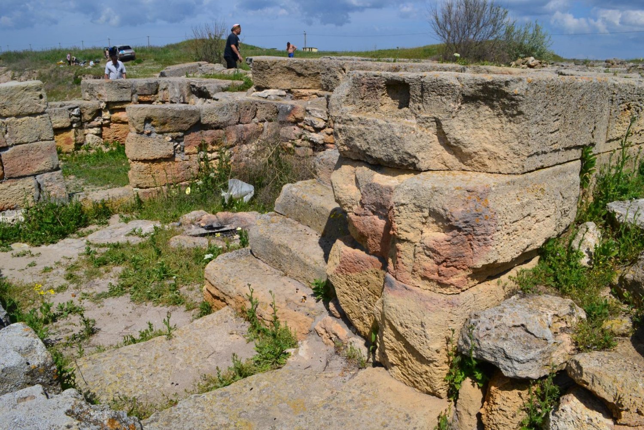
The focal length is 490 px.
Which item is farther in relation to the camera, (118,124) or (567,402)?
(118,124)

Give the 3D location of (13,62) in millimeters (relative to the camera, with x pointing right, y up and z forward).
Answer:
(-16360, 8060, 26156)

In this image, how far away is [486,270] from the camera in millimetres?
2756

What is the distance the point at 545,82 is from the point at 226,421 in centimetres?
252

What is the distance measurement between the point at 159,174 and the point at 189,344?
4.08m

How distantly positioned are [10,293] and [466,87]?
4723 mm

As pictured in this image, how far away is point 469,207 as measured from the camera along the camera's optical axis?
2510 millimetres

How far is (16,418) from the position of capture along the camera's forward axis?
2.05 metres

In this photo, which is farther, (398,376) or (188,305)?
(188,305)

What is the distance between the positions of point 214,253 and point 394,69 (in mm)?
3140

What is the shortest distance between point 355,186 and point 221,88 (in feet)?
24.9

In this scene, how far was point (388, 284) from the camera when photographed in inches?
113

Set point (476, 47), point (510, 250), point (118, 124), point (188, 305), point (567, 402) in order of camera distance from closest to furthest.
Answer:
point (567, 402) < point (510, 250) < point (188, 305) < point (118, 124) < point (476, 47)

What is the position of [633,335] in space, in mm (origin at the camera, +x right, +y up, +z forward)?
(1532, -591, 2426)

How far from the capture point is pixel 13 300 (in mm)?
4754

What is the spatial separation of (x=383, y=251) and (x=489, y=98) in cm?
109

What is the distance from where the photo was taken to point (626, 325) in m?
2.49

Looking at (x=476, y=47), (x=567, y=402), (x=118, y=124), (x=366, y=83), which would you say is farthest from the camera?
(x=476, y=47)

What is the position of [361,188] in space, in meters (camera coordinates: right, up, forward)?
(0.25, 0.17, 3.06)

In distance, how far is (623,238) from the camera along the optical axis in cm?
290

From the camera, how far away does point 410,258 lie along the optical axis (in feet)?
9.02

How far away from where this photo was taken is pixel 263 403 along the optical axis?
2.95 metres

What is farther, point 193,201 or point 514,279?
point 193,201
